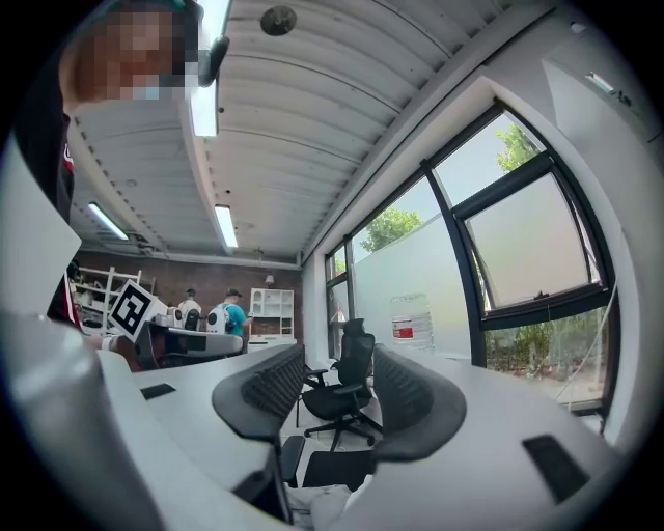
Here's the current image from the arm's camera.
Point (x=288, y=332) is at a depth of 13ft.
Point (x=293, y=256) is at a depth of 15ft.
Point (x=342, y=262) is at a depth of 10ft.
